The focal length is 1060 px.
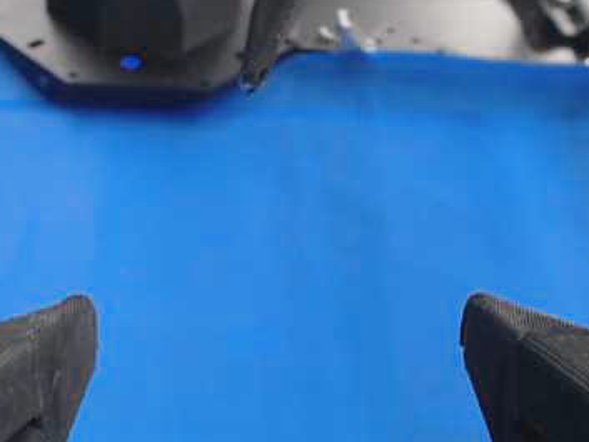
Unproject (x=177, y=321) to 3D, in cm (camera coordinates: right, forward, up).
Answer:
(-5.8, 52.5, -5.0)

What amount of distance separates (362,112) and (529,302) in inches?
6.63

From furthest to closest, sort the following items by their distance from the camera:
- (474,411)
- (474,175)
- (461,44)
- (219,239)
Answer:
1. (461,44)
2. (474,175)
3. (219,239)
4. (474,411)

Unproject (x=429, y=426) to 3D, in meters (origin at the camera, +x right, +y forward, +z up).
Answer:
(0.064, 0.500, -0.097)

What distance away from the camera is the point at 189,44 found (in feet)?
2.121

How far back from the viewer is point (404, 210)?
0.602m

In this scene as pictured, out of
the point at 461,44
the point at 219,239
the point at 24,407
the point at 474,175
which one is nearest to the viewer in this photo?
the point at 24,407

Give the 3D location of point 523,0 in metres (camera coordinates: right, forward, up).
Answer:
(0.166, 0.788, 0.160)

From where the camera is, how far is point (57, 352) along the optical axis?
147 mm

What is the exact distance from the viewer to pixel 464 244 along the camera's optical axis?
0.590 m

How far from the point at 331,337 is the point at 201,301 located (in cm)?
6.8

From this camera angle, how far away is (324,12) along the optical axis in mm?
743

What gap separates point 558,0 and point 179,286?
0.397 m

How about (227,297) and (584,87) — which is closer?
(227,297)

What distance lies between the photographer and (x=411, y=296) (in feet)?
1.826

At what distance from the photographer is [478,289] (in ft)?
1.859

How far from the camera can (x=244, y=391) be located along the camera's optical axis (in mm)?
499

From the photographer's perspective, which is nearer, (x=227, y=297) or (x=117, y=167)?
(x=227, y=297)

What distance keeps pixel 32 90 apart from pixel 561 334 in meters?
0.541

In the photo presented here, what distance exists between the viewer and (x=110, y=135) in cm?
61.6

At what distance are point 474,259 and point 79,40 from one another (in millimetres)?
268

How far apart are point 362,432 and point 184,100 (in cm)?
24.4

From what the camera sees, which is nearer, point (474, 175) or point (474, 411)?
point (474, 411)
